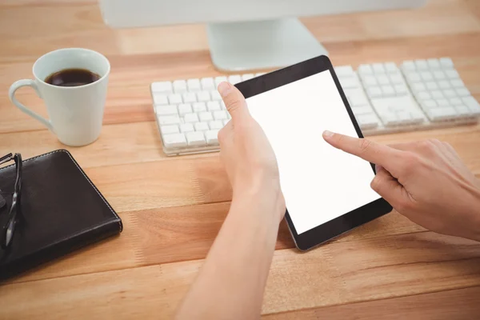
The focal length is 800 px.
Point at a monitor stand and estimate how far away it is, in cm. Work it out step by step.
Position in the image: (261, 44)
Opposite edges: (210, 46), (320, 44)
Size in pixels = √((320 − 210)² + (46 − 44)²) = 110 px
Actual size ≈ 15.1 cm
Depth = focal length × actual size ÷ size in pixels = 800 × 15.1 ÷ 110 = 109.8 cm
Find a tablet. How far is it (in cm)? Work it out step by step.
Position in the image: (308, 155)
Opposite edges: (286, 69), (342, 232)
Size in pixels = √((342 − 286)² + (232 − 69)²) = 172 px
Actual size ≈ 19.3 cm
Depth = focal length × actual size ÷ size in pixels = 800 × 19.3 ÷ 172 = 89.8 cm
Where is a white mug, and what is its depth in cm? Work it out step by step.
Position in the image: (69, 100)
Opposite edges: (60, 49), (79, 145)
Size in pixels = √((79 − 60)² + (145 − 49)²) = 98 px
Actual size ≈ 11.1 cm
Depth = focal length × actual size ÷ size in pixels = 800 × 11.1 ÷ 98 = 90.6 cm
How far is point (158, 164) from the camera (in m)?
0.931
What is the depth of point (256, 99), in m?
0.884
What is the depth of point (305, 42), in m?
1.111
